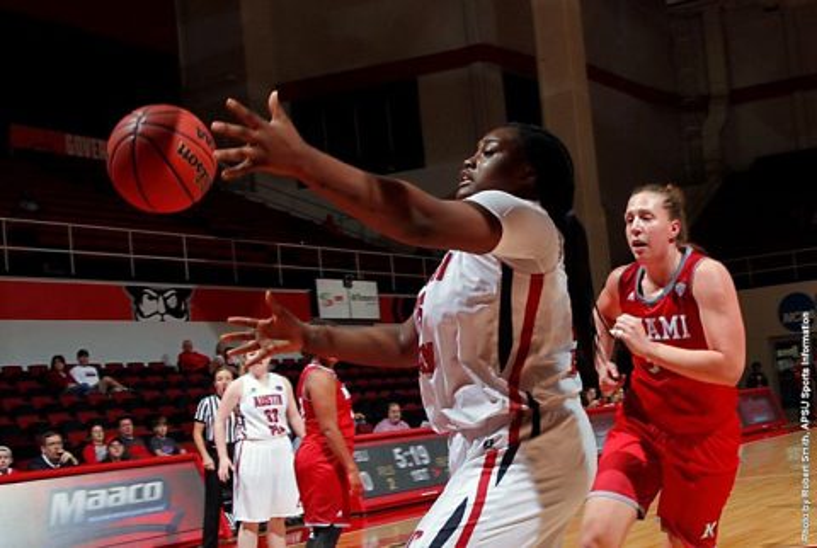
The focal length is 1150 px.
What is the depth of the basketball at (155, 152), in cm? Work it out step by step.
Edge pixels: (105, 159), (215, 159)
True size ≈ 29.8 cm
Apparent size = 215 − 105 = 110 px
Depth = focal length × true size ÷ apparent size = 1150 × 29.8 ÷ 110 = 311.5 cm
